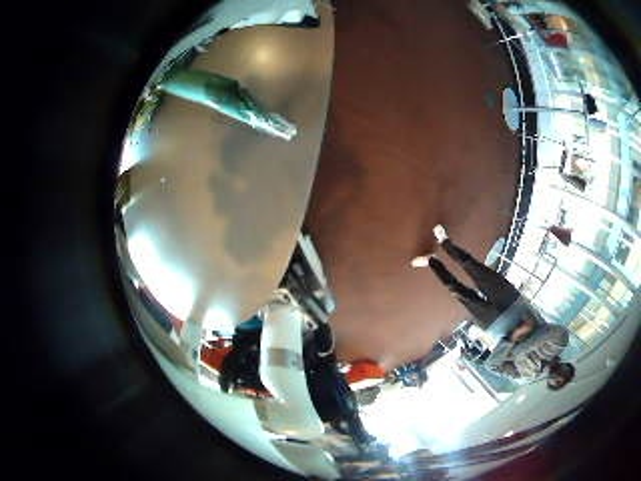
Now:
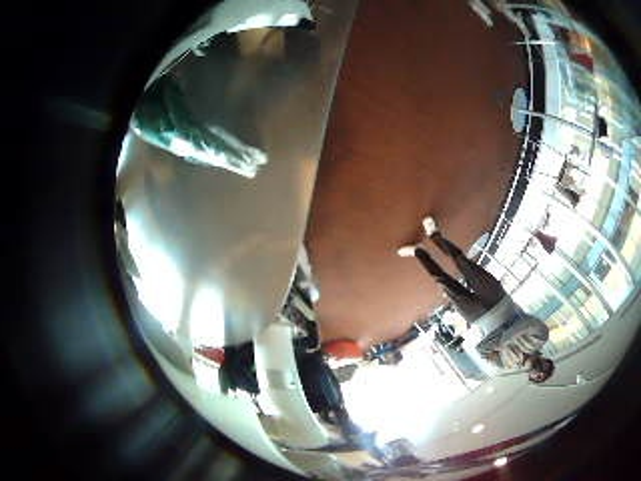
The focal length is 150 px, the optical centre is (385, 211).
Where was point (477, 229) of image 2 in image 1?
[491, 233]
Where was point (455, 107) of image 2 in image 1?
[447, 116]
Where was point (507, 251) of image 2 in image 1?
[526, 252]
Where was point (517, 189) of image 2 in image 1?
[525, 188]
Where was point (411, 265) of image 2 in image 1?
[427, 278]
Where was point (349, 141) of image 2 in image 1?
[353, 159]
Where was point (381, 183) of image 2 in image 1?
[387, 195]
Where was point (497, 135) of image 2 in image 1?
[494, 135]
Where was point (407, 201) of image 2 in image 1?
[414, 210]
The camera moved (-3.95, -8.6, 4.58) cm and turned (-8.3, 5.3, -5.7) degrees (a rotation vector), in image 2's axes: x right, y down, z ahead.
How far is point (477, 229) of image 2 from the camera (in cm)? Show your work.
Match in image 1: (491, 233)
Lens distortion: too large to triangulate
Estimated depth ≈ 213.8 cm
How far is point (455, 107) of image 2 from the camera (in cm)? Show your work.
Match in image 1: (447, 116)
Lens distortion: too large to triangulate
Estimated depth ≈ 94.6 cm
